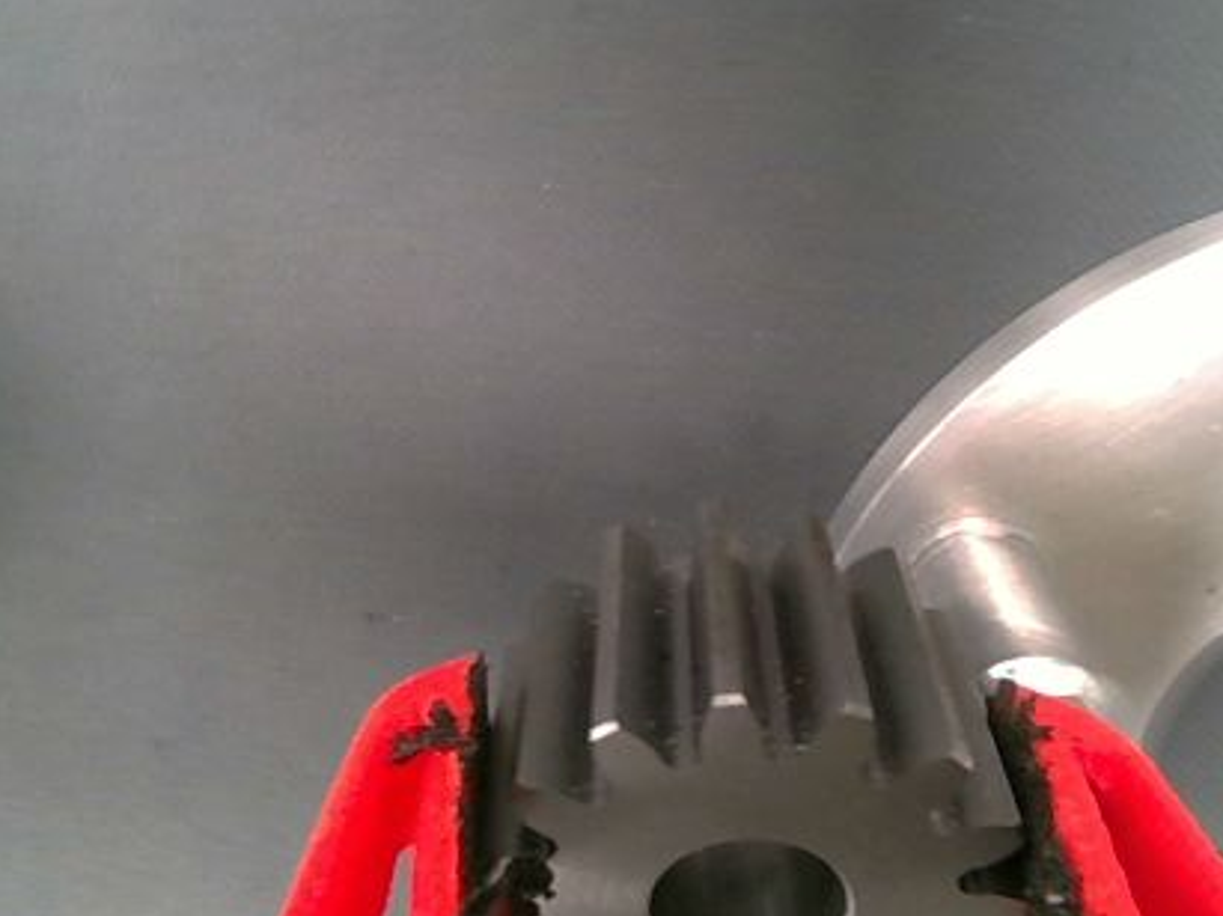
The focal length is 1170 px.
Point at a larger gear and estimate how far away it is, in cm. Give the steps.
Location: (748, 765)
Edges: (504, 786), (1015, 807)
Size in the image = √((1015 - 504)² + (807 - 786)²) = 511 px
True size ≈ 3.6 cm
Distance from the camera = focal length × true size / size in the image = 1170 × 3.6 / 511 = 8.2 cm
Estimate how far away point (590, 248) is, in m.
0.127
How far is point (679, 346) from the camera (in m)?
0.131
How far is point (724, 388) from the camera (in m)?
0.133
